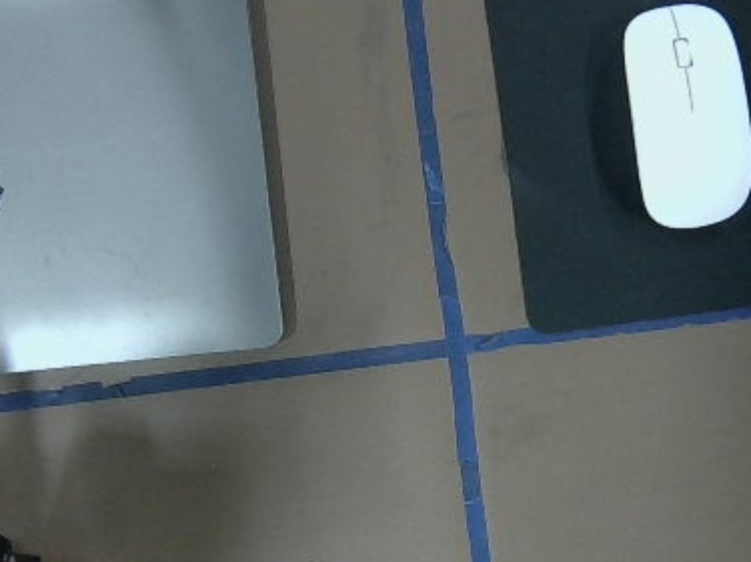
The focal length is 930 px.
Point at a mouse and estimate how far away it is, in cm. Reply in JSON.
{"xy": [685, 81], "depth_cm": 46.5}
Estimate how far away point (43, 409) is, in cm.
50.2
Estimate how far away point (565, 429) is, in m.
0.50
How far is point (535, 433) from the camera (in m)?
0.50
